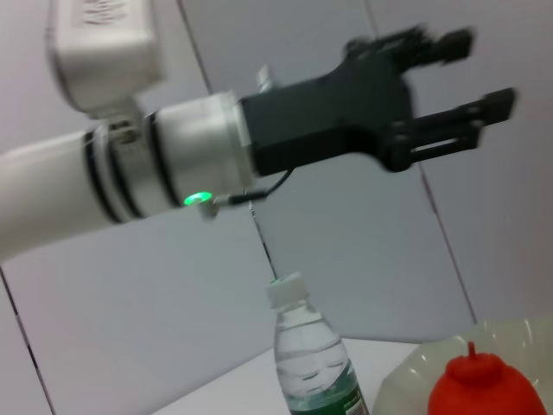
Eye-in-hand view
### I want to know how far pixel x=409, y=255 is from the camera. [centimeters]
Roughly 66.4 cm.

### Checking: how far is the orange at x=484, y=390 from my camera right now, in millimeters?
396 mm or so.

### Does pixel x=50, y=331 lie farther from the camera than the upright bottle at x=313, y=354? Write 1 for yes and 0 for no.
1

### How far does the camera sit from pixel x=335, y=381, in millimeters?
About 401 mm.

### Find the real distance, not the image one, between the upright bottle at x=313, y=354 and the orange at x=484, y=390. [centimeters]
About 13.0 cm, straight-line.

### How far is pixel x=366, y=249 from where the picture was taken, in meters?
Depth: 0.728 m.

